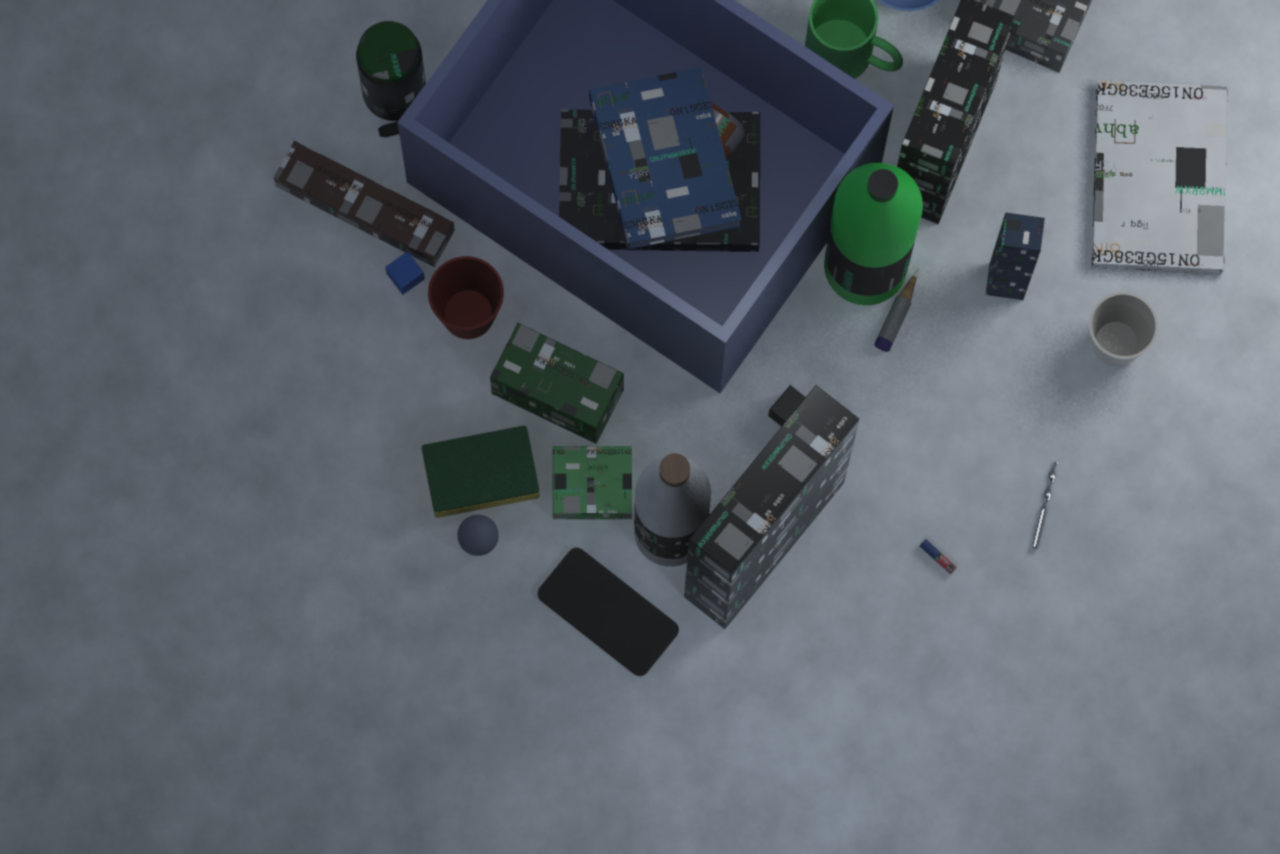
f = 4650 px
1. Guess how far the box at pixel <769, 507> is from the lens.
4.51 metres.
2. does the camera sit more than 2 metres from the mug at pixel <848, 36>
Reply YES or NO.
YES.
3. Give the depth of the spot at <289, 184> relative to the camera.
4.85 metres.
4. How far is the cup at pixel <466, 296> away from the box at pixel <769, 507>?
0.51 metres.
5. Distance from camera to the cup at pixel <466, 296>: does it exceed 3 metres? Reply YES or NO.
YES.
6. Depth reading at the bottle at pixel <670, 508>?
4.58 metres.
